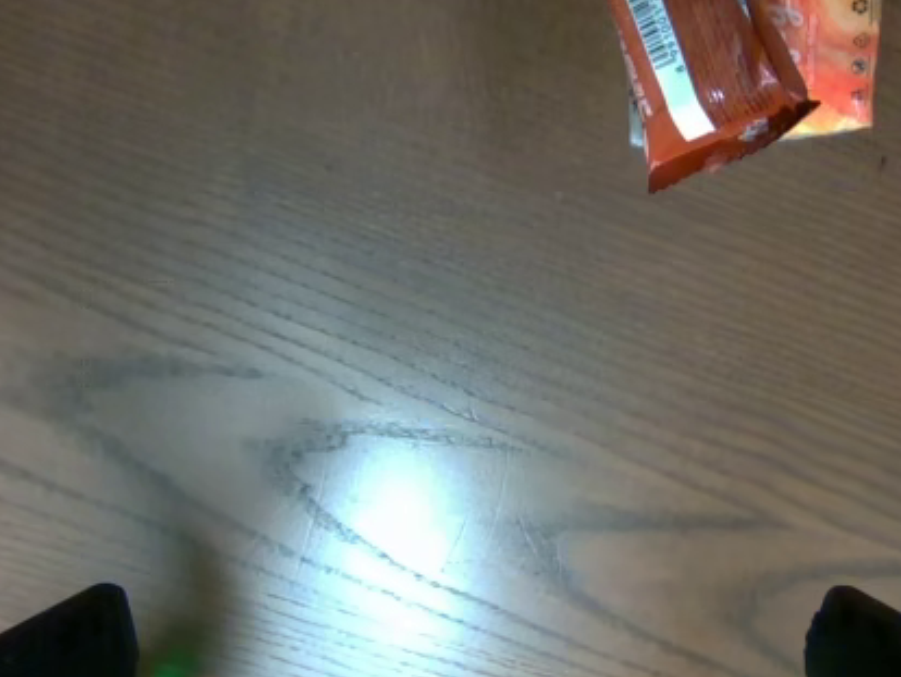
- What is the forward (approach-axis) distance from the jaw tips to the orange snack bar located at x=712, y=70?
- 0.139m ahead.
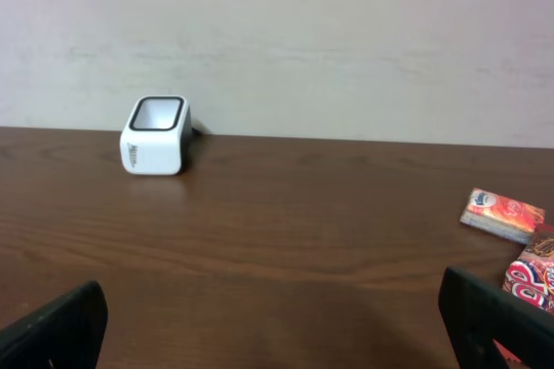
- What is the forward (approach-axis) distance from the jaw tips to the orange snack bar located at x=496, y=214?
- 0.249m ahead.
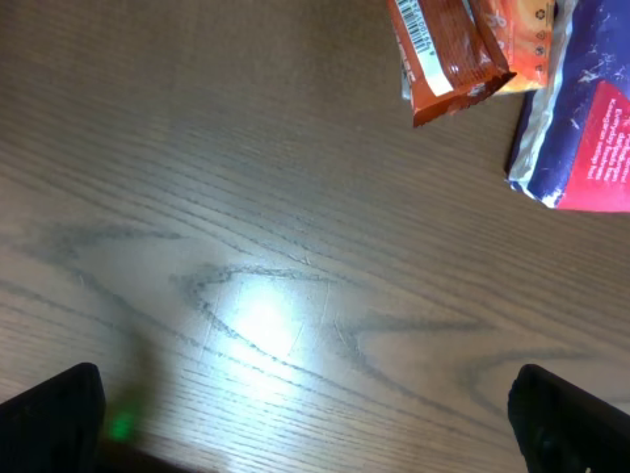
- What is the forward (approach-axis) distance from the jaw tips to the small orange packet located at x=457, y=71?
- 0.144m ahead.
